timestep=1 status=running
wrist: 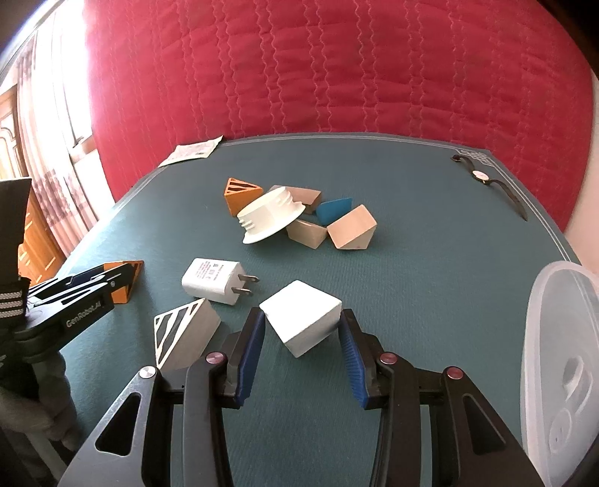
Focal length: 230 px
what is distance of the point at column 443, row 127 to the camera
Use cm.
36.6cm

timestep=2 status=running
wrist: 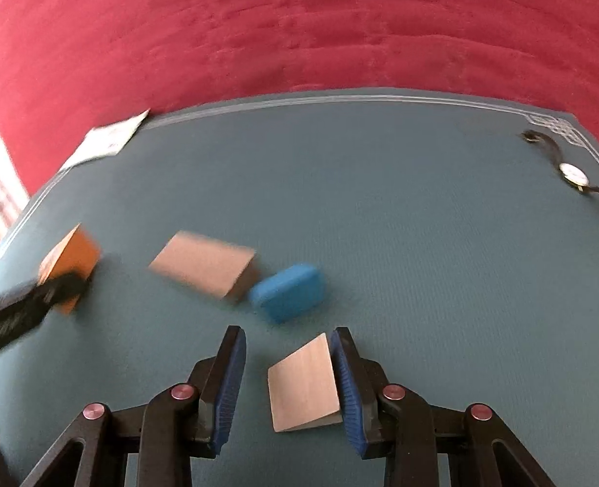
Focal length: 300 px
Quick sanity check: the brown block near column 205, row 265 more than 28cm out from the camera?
no

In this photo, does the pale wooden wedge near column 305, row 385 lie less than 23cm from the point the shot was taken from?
yes

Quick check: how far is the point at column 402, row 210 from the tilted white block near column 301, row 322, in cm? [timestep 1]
18.4cm

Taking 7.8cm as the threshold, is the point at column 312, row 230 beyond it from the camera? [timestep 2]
yes

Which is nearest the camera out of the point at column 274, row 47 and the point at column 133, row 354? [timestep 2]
the point at column 133, row 354

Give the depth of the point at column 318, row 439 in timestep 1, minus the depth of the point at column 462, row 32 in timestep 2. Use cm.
-15.3cm

